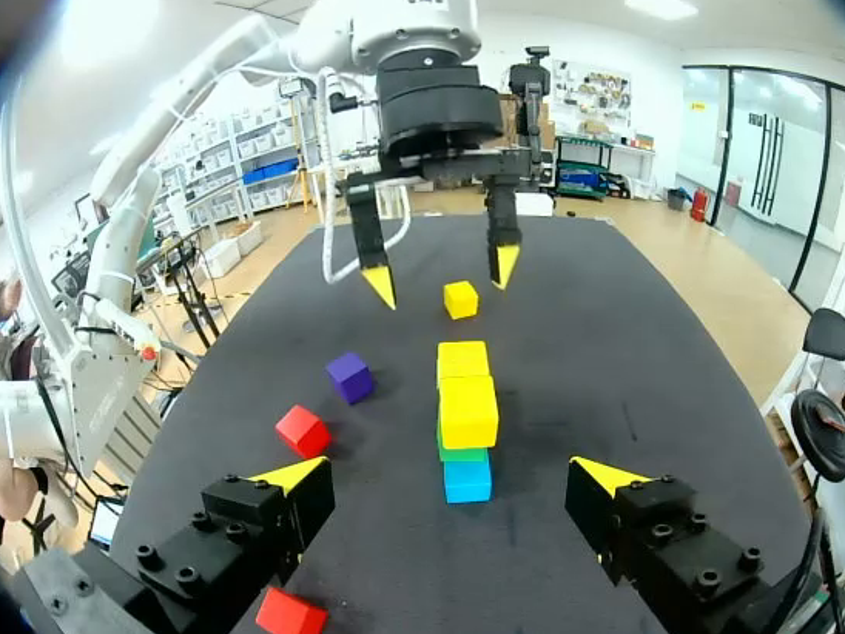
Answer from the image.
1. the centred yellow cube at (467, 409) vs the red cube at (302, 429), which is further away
the red cube
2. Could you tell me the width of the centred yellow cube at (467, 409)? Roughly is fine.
30 millimetres
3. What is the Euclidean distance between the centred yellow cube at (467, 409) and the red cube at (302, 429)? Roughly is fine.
144 millimetres
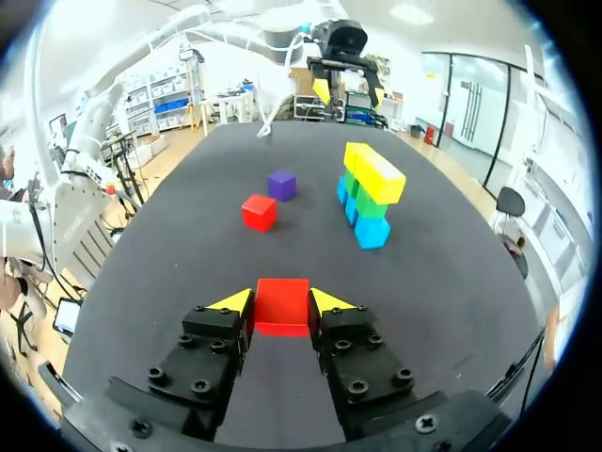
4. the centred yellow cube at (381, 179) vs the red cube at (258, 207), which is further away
the red cube
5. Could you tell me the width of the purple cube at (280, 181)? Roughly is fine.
40 millimetres
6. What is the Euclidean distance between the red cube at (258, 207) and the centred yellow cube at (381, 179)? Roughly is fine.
138 millimetres
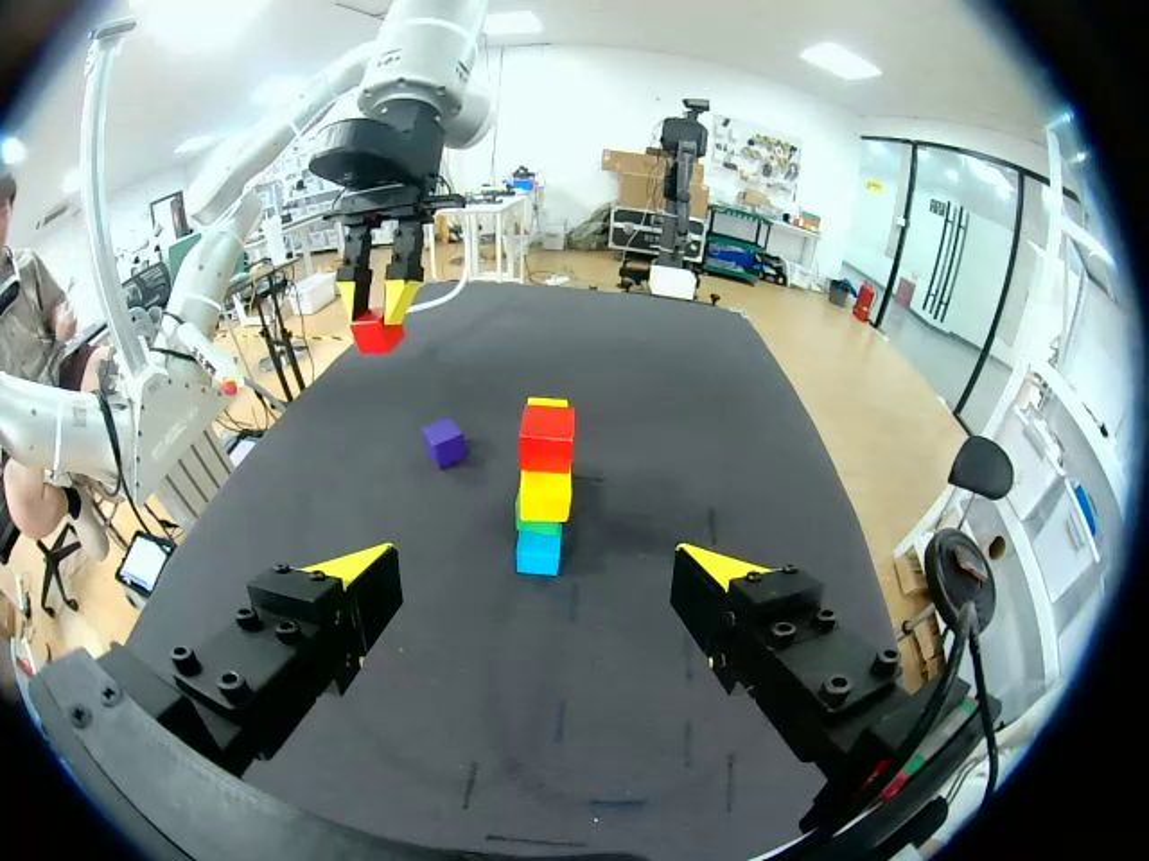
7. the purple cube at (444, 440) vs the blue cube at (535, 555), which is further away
the purple cube
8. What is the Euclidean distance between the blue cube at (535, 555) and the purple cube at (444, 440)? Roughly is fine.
139 millimetres
